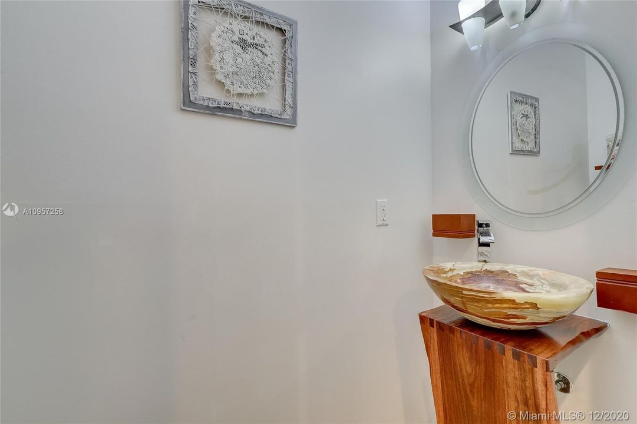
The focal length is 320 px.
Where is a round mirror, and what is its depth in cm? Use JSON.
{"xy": [547, 128], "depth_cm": 102.3}
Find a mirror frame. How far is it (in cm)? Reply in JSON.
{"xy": [584, 197], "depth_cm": 93.6}
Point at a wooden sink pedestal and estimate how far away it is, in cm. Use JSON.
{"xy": [497, 367], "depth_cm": 76.9}
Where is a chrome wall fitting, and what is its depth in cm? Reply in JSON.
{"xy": [484, 241], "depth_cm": 113.5}
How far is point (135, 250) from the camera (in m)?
0.835
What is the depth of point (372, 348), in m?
1.189
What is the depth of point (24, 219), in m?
0.748
